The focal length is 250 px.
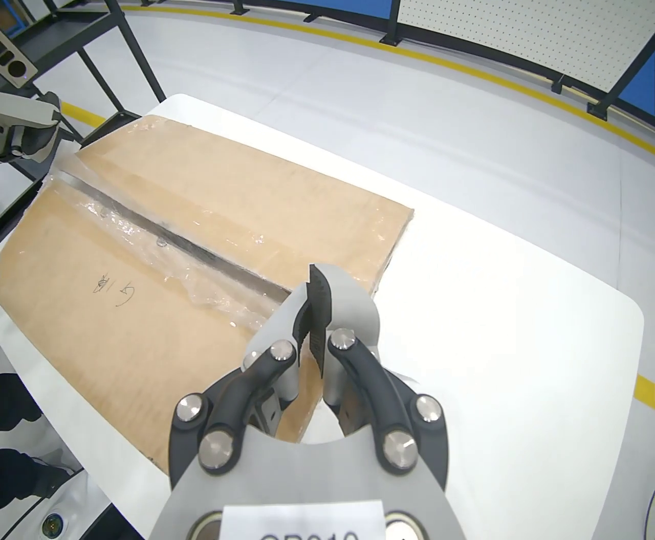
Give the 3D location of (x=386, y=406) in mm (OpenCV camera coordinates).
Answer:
(18, 34, 67)

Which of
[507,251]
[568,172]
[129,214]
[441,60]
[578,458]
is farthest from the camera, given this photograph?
[441,60]

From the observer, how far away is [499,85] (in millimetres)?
1489

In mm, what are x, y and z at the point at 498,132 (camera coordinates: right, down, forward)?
(1006, -828, 1311)

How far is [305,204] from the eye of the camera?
21.5 centimetres

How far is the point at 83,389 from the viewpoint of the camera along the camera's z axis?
0.525 feet

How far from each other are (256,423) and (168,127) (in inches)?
12.57

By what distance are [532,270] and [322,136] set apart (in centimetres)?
129.3

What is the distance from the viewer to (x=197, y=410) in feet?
0.236

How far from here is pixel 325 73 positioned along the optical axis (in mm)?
1586

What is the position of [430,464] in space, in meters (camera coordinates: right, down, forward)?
(0.027, 0.045, 0.061)

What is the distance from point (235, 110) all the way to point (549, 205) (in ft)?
5.839

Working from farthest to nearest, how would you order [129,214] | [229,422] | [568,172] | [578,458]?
[568,172], [578,458], [129,214], [229,422]

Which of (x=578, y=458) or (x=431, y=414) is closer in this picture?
(x=431, y=414)

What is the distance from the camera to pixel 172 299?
17.4 cm

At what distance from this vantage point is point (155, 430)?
0.148 m

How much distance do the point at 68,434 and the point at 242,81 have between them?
6.588 ft

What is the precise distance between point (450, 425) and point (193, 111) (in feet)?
2.496

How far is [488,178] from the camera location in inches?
46.49

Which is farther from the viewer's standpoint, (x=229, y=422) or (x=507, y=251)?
(x=507, y=251)

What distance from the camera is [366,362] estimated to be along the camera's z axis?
0.256 ft

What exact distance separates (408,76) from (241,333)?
2055mm
